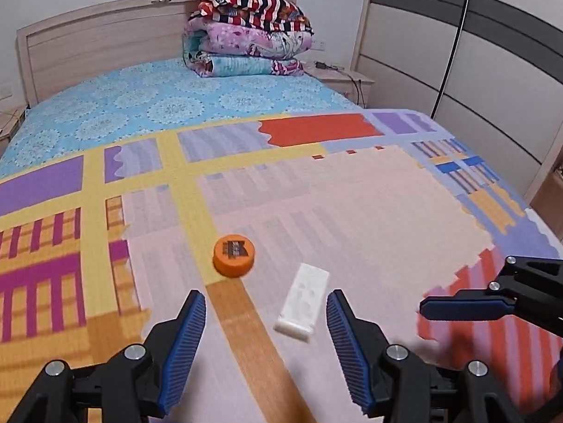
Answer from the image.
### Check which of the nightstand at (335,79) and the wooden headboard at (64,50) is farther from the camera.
nightstand

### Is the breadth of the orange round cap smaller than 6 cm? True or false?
True

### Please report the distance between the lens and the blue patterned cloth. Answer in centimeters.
107.2

